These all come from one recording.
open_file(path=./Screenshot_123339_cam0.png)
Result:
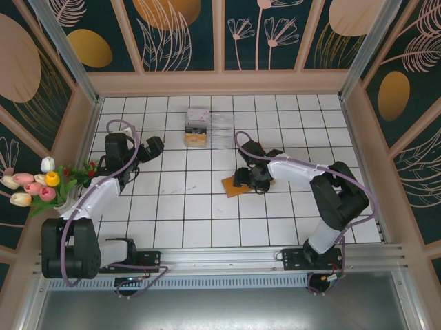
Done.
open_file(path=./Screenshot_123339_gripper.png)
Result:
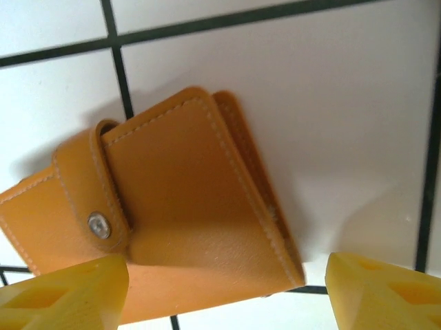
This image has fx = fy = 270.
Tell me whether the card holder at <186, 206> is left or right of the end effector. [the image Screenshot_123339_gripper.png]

Left, that's it.

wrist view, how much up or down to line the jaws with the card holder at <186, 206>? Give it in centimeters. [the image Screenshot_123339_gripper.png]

2.0 centimeters up in the wrist view.

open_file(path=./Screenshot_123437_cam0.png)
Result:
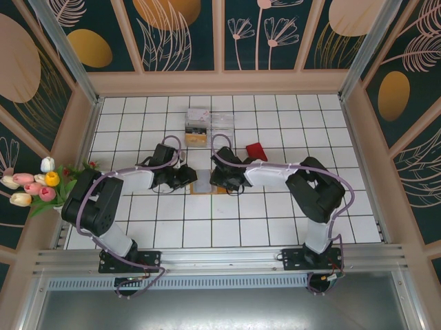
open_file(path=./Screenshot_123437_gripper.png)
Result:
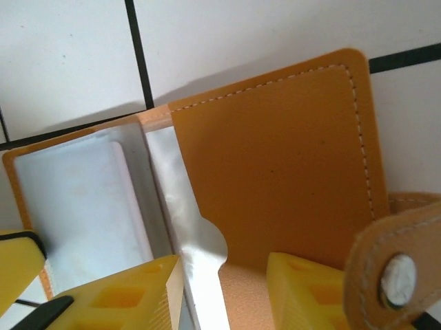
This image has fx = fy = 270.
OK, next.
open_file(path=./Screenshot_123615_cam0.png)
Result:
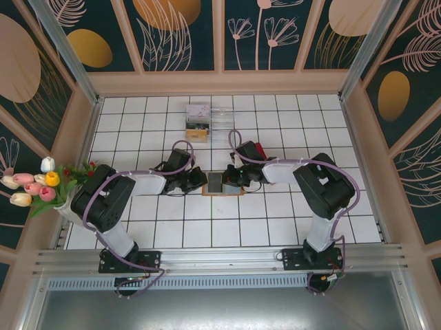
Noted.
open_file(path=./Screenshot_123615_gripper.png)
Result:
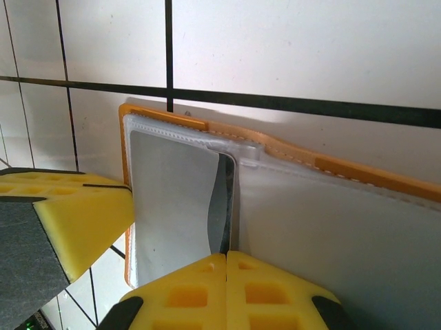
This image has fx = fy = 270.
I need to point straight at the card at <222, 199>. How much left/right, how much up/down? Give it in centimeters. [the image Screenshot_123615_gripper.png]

Translate 0.1 centimeters left and 2.1 centimeters up.

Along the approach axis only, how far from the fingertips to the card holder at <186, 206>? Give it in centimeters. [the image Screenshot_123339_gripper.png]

Something like 0.7 centimeters.

